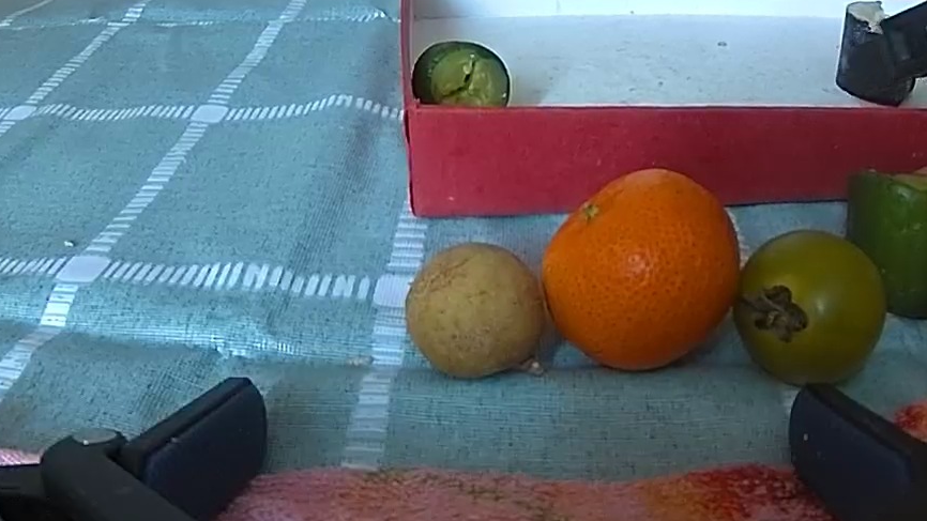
The green chunk is placed, relative to the brown fruit at 474,310, to the right in this shot.
The horizontal direction the brown fruit at 474,310 must move in the image to reach the green persimmon is right.
